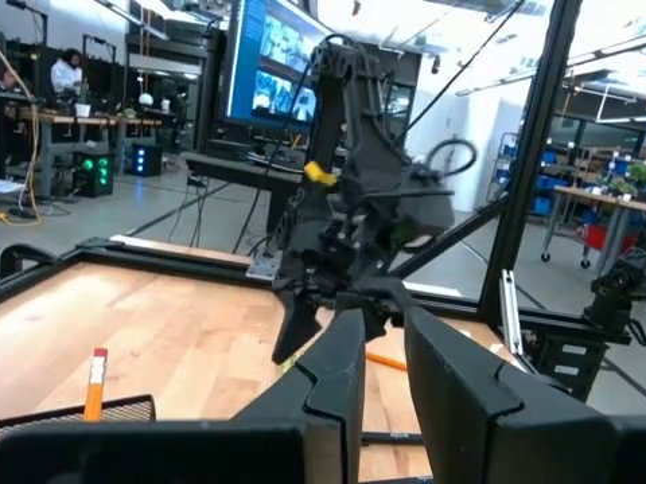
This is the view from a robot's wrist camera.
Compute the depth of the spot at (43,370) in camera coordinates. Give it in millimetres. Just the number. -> 452
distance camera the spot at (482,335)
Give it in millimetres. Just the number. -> 731
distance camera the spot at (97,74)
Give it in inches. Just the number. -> 186.7
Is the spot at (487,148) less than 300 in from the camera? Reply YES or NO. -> YES
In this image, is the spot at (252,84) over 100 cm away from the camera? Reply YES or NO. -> YES
